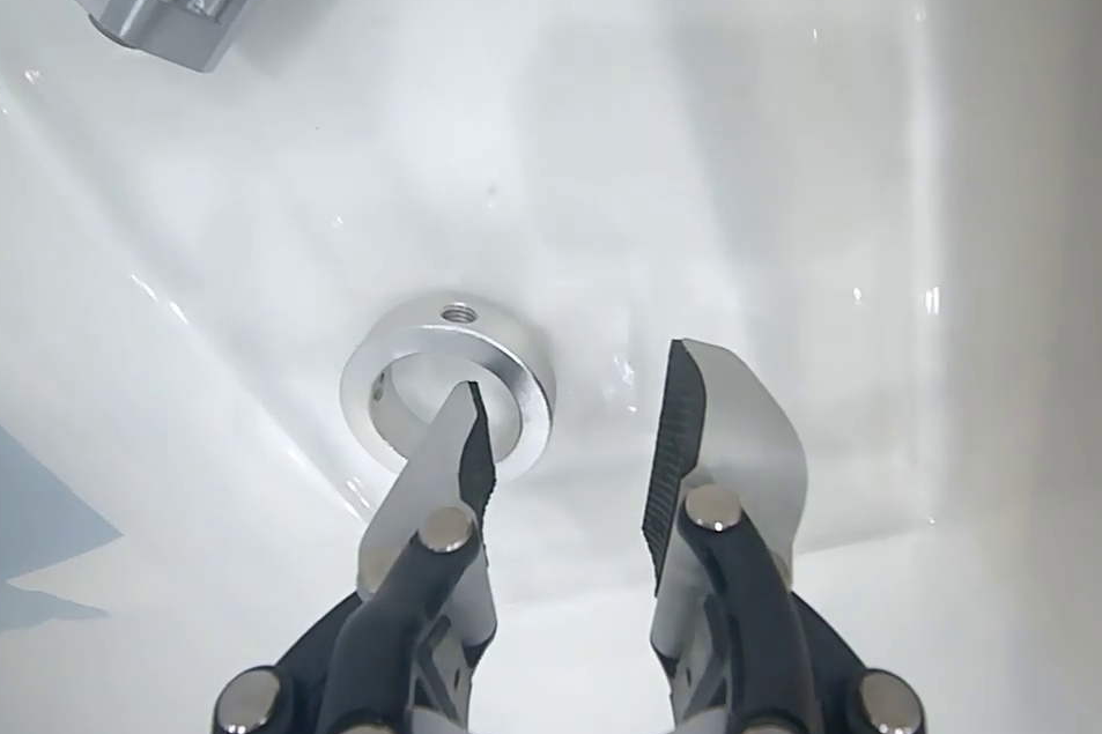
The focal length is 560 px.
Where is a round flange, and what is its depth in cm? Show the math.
Pixel: (459, 330)
Edges: (343, 375), (554, 391)
Span in the image = √((554 − 343)² + (391 − 375)²) = 212 px
Physical span ≈ 5.6 cm
Distance = focal length × physical span / span in the image = 560 × 5.6 / 212 = 14.8 cm
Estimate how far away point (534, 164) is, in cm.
12.1
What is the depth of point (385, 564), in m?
0.083
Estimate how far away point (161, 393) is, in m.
0.154
